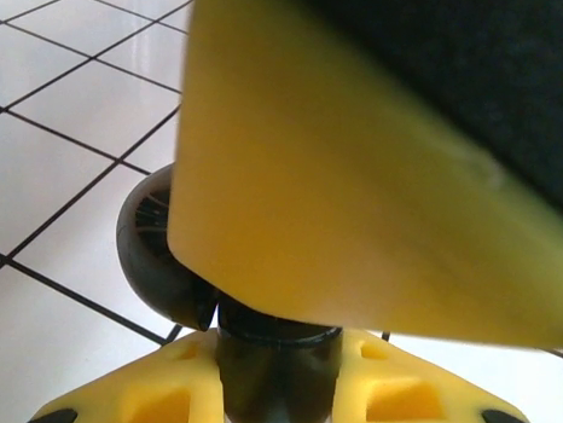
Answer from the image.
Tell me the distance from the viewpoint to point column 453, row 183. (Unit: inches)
1.1 in
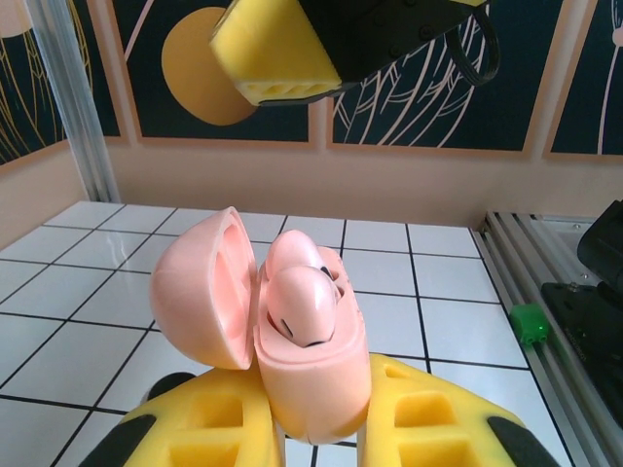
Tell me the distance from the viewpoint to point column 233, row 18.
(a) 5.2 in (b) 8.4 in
a
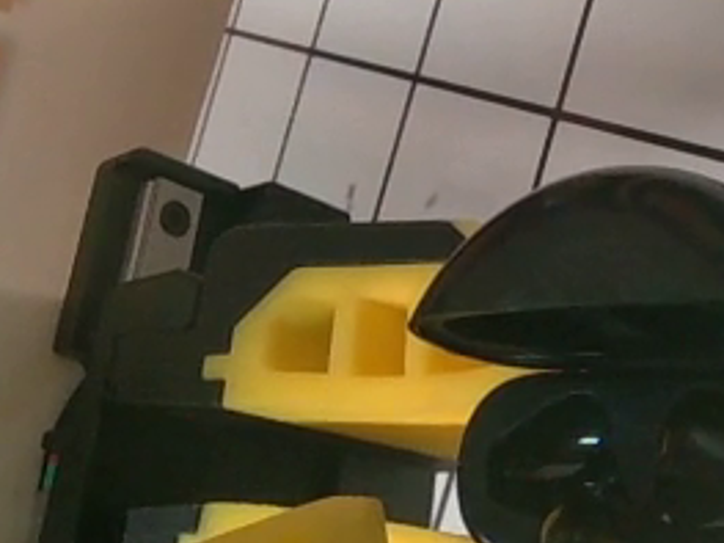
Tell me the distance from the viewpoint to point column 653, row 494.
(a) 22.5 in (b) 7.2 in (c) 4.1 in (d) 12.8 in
c
